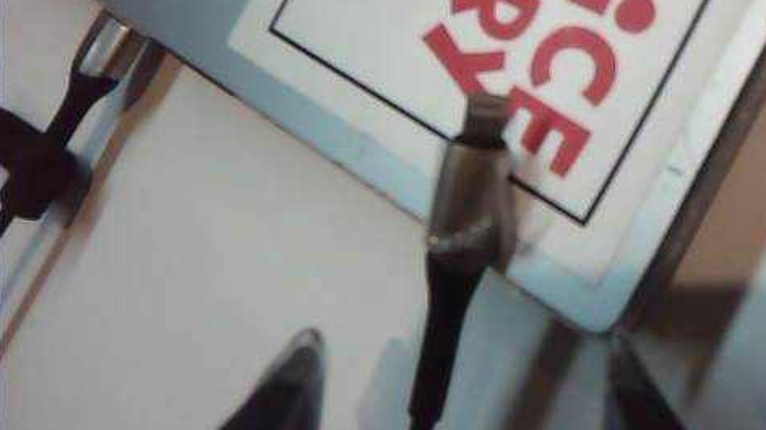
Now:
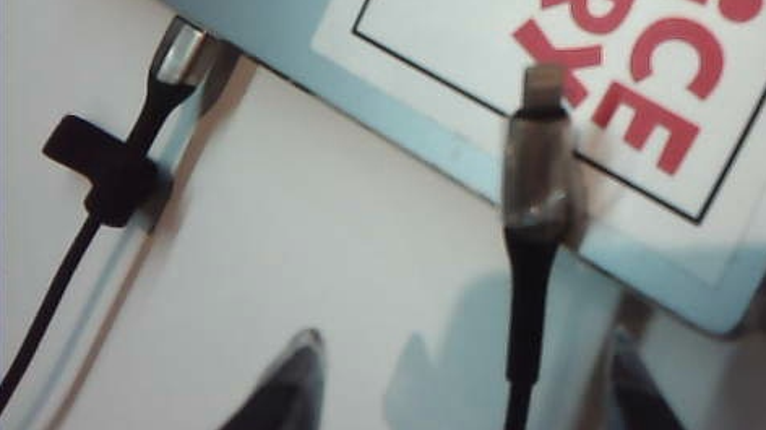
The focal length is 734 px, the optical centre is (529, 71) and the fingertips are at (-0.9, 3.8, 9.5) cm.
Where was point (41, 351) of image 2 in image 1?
out of view
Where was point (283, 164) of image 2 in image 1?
[202, 162]
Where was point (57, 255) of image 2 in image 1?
out of view
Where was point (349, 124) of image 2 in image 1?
[269, 123]
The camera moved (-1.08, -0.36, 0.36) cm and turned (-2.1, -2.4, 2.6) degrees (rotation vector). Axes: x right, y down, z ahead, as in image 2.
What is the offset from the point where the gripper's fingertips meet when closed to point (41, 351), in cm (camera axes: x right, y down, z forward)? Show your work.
Same point in image 1: out of view, so can't triangulate
Depth: about 20.0 cm
Right of the camera = (x - centre x) * depth / focal length = (41 - 529) * 20.0 / 734 = -13.3 cm
Down from the camera = (y - centre y) * depth / focal length = (351 - 71) * 20.0 / 734 = 7.6 cm
Offset = (right, down, depth) - fingertips = (-13.3, 7.6, 20.0) - (-0.9, 3.8, 9.5) = (-12.4, 3.8, 10.5) cm
Would the fingertips close on that exact spot? no
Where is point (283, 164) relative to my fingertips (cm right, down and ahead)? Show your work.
Same point in image 1: (202, 162)
Lens distortion: small
With the camera's turn undone = (202, 162) rotated by (2.1, 2.4, -2.6) degrees = (243, 147)
Disparity in x = 243 - 283 = -40 px
Pixels from centre = 243 - 529 = -286 px
Depth = (focal length * move right - pixels from centre * move ahead) / disparity = (734 * (-1.08) - (-286) * 0.36) / (-40) = (-792.72 - (-102.96)) / (-40) = -689.76 / (-40) = 17.2 cm
Right of the camera = (x - centre x) * depth / focal length = (283 - 529) * 17.2 / 734 = -5.8 cm
Down from the camera = (y - centre y) * depth / focal length = (164 - 71) * 17.2 / 734 = 2.2 cm
Offset = (right, down, depth) - fingertips = (-5.8, 2.2, 17.2) - (-0.9, 3.8, 9.5) = (-4.9, -1.6, 7.7) cm
Would the fingertips close on that exact spot? no
